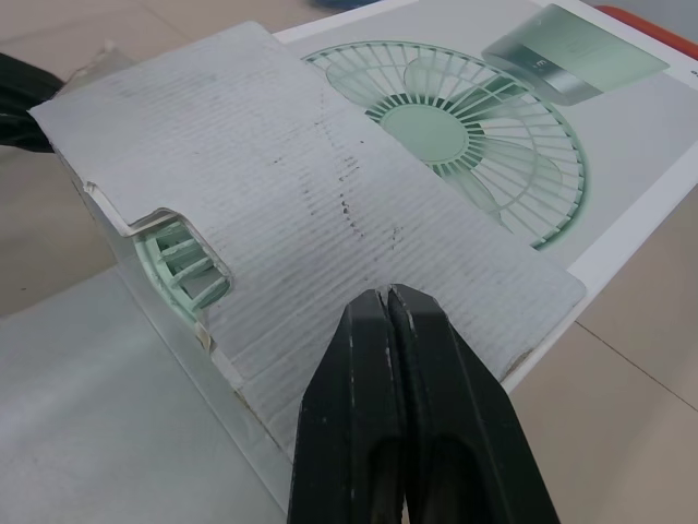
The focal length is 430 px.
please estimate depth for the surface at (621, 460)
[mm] 162 millimeters.
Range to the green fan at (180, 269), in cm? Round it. 11 centimeters.
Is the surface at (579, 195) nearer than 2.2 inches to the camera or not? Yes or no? No.
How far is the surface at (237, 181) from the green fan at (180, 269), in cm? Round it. 3 centimeters.
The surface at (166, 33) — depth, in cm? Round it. 31 centimeters.
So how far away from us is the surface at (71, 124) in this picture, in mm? 126 millimeters.
